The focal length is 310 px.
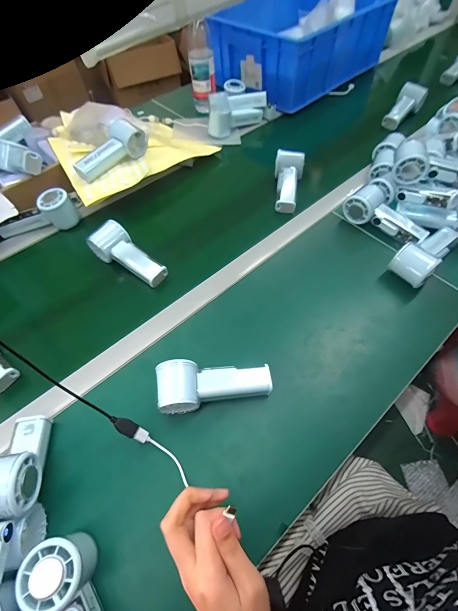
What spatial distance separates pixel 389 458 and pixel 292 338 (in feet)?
1.004

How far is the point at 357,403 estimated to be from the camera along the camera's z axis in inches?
16.93

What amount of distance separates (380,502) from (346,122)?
4.664 ft

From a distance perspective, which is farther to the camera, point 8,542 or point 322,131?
point 322,131

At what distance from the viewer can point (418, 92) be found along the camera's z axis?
0.838 meters

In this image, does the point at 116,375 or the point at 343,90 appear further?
the point at 343,90

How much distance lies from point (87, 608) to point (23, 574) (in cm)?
6.8

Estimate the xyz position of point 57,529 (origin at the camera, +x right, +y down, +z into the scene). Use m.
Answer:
(-0.198, 0.258, 0.355)

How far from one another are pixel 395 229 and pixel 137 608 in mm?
664

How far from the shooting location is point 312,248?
577 millimetres

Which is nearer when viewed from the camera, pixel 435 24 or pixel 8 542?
pixel 8 542

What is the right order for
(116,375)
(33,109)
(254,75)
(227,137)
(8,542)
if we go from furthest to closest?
(33,109)
(254,75)
(227,137)
(116,375)
(8,542)

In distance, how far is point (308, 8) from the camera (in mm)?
1083

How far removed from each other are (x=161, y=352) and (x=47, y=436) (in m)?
0.177

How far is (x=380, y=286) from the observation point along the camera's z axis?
0.540m

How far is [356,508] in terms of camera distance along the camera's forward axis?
488 mm

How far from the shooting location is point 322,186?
1.712 m

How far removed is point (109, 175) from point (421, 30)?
146.3 cm

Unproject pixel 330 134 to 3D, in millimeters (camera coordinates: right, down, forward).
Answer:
(468, -787, 1418)

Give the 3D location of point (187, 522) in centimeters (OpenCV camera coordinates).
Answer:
(-3.5, 18.1, 25.7)

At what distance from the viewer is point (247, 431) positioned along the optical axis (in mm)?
406

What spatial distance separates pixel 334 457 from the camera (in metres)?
0.392

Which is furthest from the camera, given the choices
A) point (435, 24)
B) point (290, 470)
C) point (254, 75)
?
point (435, 24)
